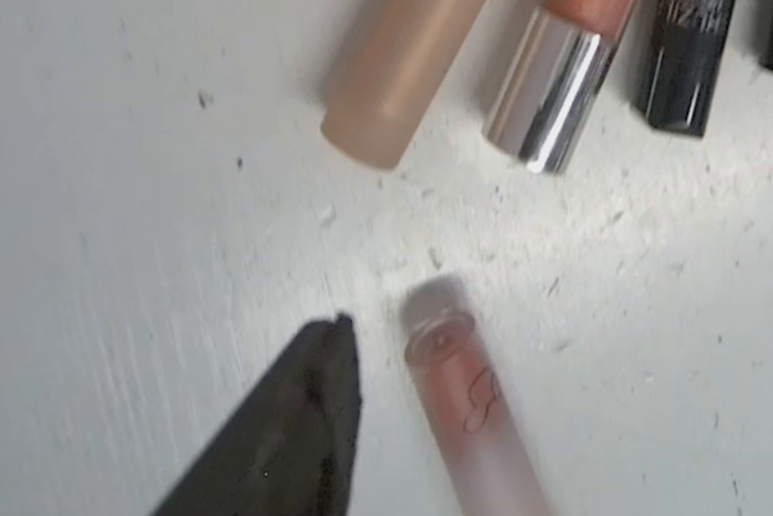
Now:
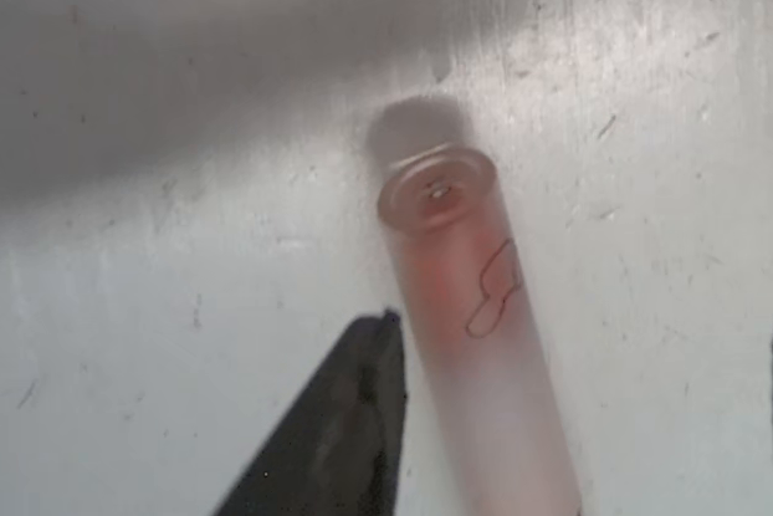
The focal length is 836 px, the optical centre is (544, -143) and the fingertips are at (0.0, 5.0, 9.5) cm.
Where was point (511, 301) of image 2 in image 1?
[494, 408]
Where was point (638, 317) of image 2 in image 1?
[597, 422]
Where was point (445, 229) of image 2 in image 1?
[445, 361]
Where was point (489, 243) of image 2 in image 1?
[474, 367]
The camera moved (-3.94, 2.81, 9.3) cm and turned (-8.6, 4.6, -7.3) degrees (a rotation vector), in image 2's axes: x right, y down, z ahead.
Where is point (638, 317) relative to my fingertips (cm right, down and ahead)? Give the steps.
Same point in image 1: (597, 422)
Lens distortion: small
Corrected for the turn = (597, 422) rotated by (8.6, -4.6, 7.3) degrees = (470, 254)
Disparity in x = 470 - 638 = -168 px
Pixels from centre = 470 - 544 = -74 px
Depth = (focal length * move right - pixels from centre * move ahead) / disparity = (836 * (-3.94) - (-74) * 9.3) / (-168) = (-3293.84 - (-688.2)) / (-168) = -2605.64 / (-168) = 15.5 cm
Right of the camera: about 1.7 cm
Down from the camera: about 8.0 cm
From the fingertips = (right, down, depth) - fingertips = (1.7, 8.0, 15.5) - (0.0, 5.0, 9.5) = (1.7, 3.0, 6.0) cm
Is that point where the fingertips would close? no
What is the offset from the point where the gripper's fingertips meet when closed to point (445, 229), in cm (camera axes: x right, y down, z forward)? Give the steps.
Same point in image 1: (445, 361)
Lens distortion: small
Corrected for the turn = (445, 361) rotated by (8.6, -4.6, 7.3) degrees = (334, 190)
Disparity in x = 334 - 445 = -111 px
Pixels from centre = 334 - 544 = -210 px
Depth = (focal length * move right - pixels from centre * move ahead) / disparity = (836 * (-3.94) - (-210) * 9.3) / (-111) = (-3293.84 - (-1953)) / (-111) = -1340.84 / (-111) = 12.1 cm
Right of the camera: about -1.5 cm
Down from the camera: about 5.0 cm
From the fingertips = (right, down, depth) - fingertips = (-1.5, 5.0, 12.1) - (0.0, 5.0, 9.5) = (-1.5, 0.0, 2.6) cm
Is that point where the fingertips would close? no
